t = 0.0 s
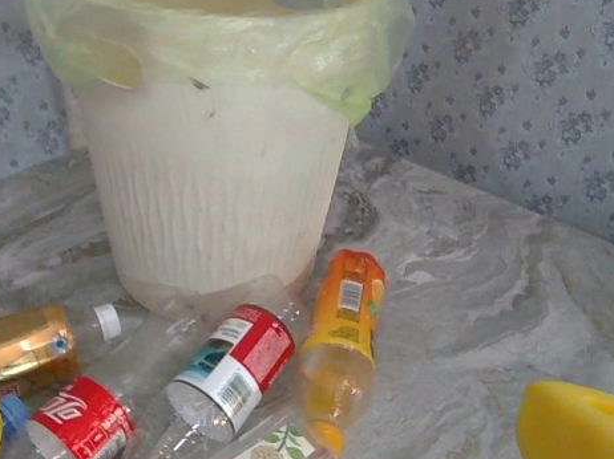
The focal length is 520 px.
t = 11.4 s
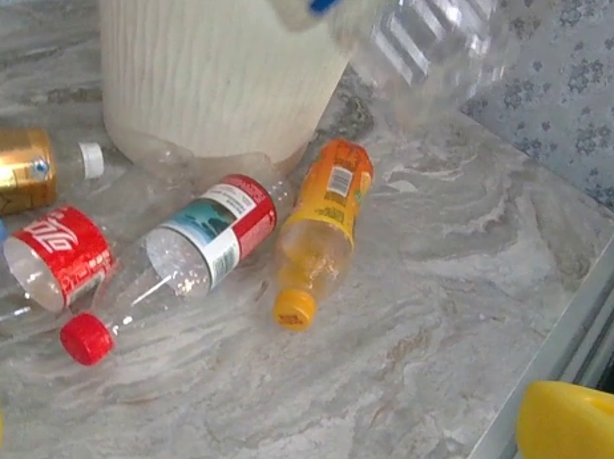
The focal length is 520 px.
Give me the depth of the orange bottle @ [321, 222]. 16.5 inches
